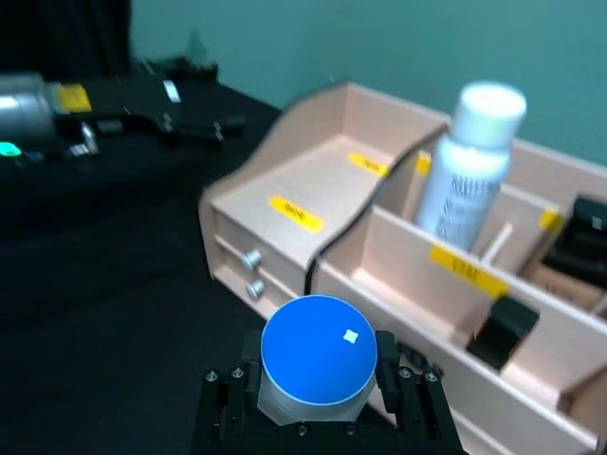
Prompt: Ranking the spot at pixel (552, 130) and the watermelon frost at (320, 354) by distance from the camera, which comes out farther?
Response: The spot at pixel (552, 130).

Prompt: Ranking the spot at pixel (94, 403) and the spot at pixel (287, 87) by distance from the camera, which comes out farther?
Response: The spot at pixel (287, 87).

Prompt: Ranking the spot at pixel (469, 352) and the spot at pixel (105, 226) by distance from the camera, which comes out farther?
Response: The spot at pixel (105, 226).

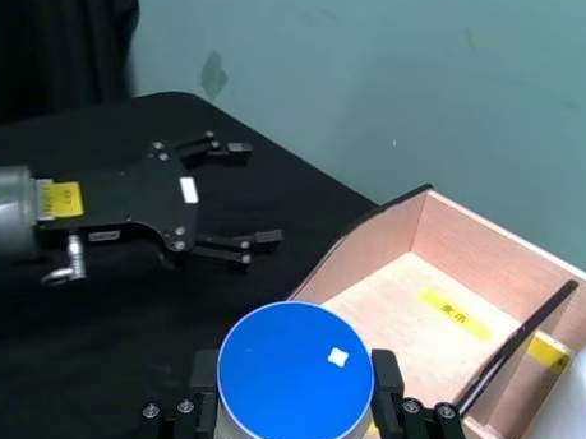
Prompt: Ranking the spot at pixel (327, 431) and the spot at pixel (28, 305) by distance from the camera, which comes out farther?
Response: The spot at pixel (28, 305).

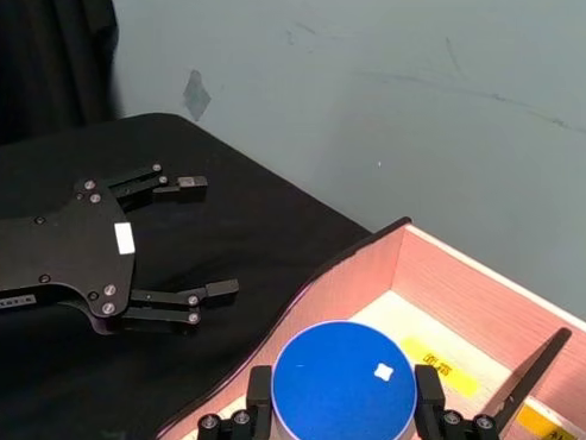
Prompt: Ranking the jar at (341, 398) and the spot at pixel (112, 220) by distance from the camera, which comes out farther?
Response: The spot at pixel (112, 220).

